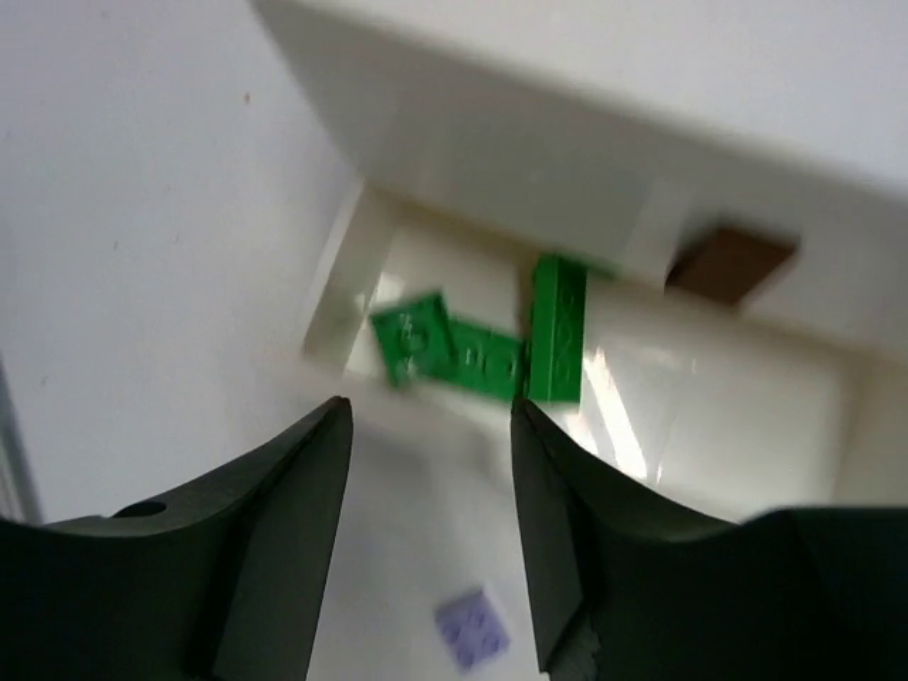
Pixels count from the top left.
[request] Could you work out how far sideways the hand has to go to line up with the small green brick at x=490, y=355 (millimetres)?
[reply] right: 21 millimetres
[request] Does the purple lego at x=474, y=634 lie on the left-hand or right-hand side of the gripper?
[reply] right
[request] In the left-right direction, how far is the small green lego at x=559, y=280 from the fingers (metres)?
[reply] right: 0.050 metres
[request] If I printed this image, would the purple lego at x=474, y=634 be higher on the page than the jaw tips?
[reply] no
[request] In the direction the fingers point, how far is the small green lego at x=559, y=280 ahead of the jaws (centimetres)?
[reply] 9.0 centimetres
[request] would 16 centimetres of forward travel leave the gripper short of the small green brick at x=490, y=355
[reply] no
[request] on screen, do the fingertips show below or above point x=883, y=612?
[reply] above
